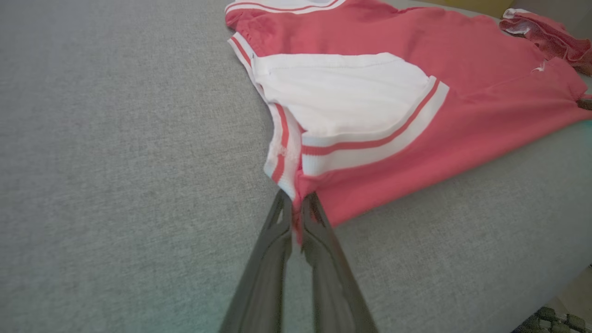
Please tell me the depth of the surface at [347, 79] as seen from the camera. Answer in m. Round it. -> The surface at [347, 79] sits about 0.17 m away.
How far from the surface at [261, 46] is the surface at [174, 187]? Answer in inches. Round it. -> 5 in or so.
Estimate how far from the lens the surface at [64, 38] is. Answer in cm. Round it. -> The depth is 18 cm.
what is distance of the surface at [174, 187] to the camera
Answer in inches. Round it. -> Approximately 5 in.
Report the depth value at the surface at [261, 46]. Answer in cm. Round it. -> Roughly 18 cm from the viewpoint.
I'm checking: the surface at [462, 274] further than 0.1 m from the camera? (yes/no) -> yes
